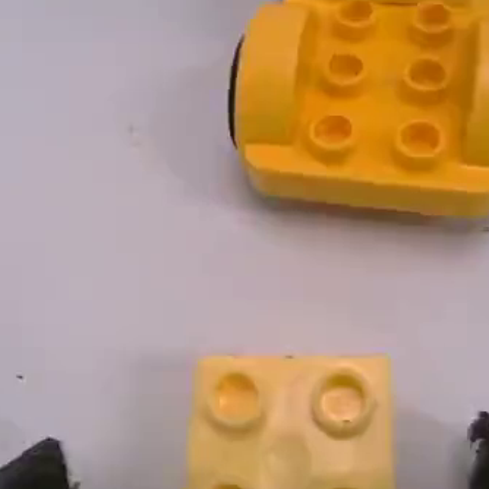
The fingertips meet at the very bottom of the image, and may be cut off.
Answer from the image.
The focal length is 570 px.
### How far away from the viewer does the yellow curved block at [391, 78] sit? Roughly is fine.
Roughly 12 centimetres.

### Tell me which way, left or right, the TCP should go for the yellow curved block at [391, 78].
Right.

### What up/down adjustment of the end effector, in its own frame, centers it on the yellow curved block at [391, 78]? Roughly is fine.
Up by 5 centimetres.

